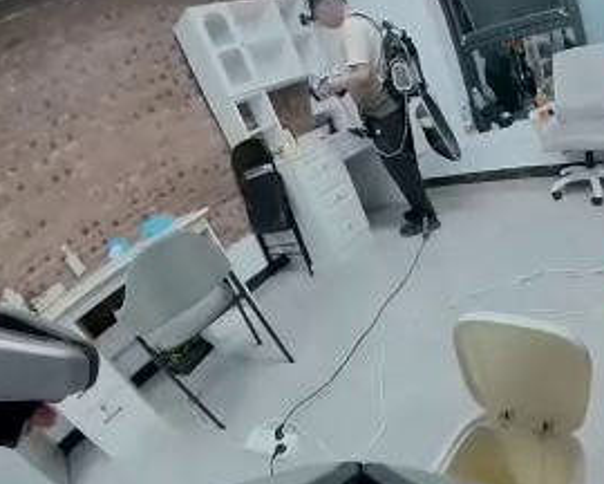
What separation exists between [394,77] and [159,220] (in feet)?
4.957

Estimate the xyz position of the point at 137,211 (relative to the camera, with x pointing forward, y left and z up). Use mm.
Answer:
(2129, 1046, 209)

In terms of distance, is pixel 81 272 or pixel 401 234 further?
pixel 401 234

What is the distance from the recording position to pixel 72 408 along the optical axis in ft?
4.504

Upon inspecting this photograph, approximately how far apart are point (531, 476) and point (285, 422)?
96.2cm

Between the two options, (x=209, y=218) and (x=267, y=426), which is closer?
(x=267, y=426)

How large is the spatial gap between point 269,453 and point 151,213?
1.685 metres

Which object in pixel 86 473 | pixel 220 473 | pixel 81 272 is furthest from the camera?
pixel 81 272

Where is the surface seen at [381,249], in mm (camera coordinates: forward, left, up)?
(2175, -517, -45)

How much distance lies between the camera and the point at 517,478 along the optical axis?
1.322 ft

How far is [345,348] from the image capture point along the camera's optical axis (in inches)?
56.30

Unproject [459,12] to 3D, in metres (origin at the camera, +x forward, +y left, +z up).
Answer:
(2.260, -1.137, 1.834)

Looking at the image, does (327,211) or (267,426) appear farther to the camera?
(327,211)

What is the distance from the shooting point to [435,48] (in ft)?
7.392

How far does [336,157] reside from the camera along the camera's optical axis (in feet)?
7.385

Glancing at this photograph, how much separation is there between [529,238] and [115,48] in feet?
8.876

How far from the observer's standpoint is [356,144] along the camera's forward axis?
236.0 centimetres

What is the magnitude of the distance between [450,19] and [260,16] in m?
1.413

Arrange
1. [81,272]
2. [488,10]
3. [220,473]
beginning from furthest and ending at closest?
[488,10]
[81,272]
[220,473]

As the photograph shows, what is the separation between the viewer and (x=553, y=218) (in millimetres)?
1561

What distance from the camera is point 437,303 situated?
139.8 cm

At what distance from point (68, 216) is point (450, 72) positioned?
2716 millimetres

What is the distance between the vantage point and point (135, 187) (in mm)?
2119
